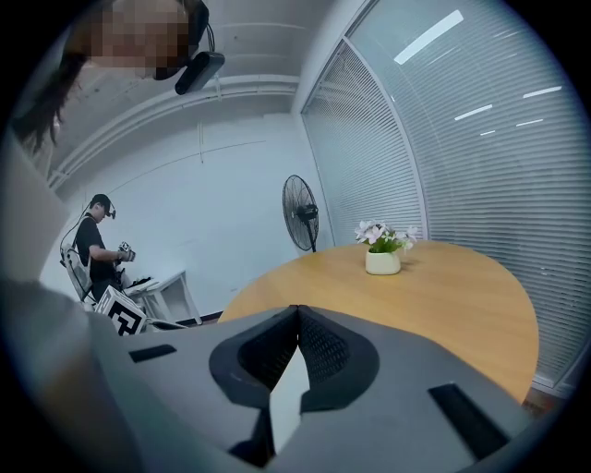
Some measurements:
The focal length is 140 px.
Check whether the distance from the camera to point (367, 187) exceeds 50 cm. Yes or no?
Yes.
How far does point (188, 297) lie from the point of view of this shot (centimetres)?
Looks like 145 cm.
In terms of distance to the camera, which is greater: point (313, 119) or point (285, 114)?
The farther one is point (285, 114).
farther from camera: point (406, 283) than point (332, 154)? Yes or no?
No.
